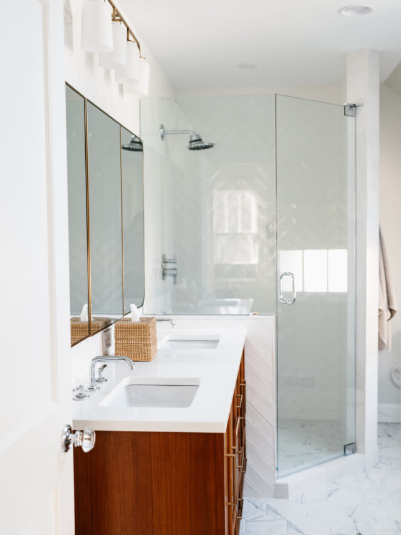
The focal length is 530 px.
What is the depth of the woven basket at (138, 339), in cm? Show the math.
Edge pixels: (140, 317), (140, 361)
Actual size ≈ 18.1 cm
Apparent size = 361 − 317 = 44 px
Distance from the camera = focal length × actual size / apparent size = 530 × 18.1 / 44 = 218.0 cm
